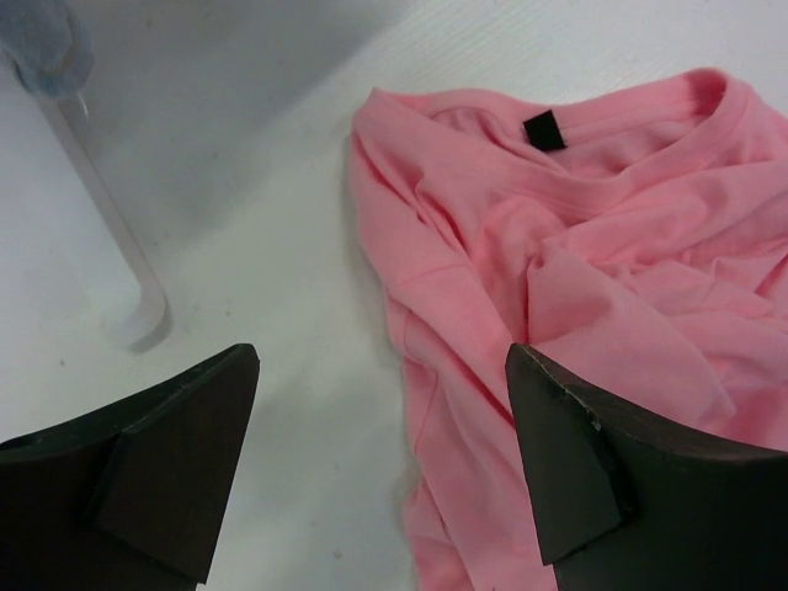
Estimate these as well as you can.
Query: how much to nudge the hand left or right for the t-shirt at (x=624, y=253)
a: 5 inches right
b: 5 inches left
Result: a
Query: Question for the scene: gripper goes 2 inches ahead in its facing direction — is the t-shirt still beyond it?
a: Yes
b: No
Result: a
